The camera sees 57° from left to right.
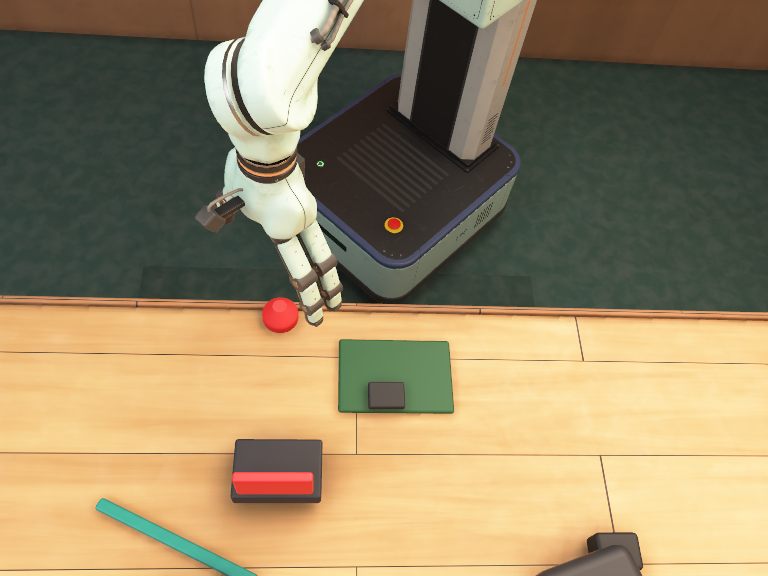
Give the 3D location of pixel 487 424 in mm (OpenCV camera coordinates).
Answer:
(142, 188, 964)

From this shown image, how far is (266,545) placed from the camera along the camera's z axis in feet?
2.825

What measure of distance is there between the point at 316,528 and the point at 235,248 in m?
1.256

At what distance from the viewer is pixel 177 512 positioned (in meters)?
0.871

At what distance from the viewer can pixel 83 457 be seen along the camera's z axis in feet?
2.937

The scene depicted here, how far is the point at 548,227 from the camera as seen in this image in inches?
84.47

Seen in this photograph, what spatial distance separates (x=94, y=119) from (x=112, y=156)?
16.7cm

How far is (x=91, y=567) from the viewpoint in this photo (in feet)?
2.729

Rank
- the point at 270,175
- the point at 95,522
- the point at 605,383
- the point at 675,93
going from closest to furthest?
1. the point at 270,175
2. the point at 95,522
3. the point at 605,383
4. the point at 675,93

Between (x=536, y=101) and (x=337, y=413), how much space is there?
177.1cm

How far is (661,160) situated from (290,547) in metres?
1.940

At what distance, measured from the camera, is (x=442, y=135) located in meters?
1.881

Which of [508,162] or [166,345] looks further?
[508,162]

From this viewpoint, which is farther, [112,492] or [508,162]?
[508,162]

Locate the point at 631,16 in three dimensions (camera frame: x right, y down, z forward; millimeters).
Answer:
(838, -919, 2372)

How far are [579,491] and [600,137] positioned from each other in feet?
5.541

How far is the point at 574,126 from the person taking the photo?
7.773ft

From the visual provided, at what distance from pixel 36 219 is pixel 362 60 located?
3.870 feet

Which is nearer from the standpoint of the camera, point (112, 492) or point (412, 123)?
point (112, 492)

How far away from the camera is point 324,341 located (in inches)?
39.61

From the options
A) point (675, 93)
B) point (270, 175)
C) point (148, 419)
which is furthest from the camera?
point (675, 93)

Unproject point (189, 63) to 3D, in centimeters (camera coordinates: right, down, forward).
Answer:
(-65.6, -75.7, 236.2)

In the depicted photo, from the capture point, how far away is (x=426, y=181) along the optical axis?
6.109 ft
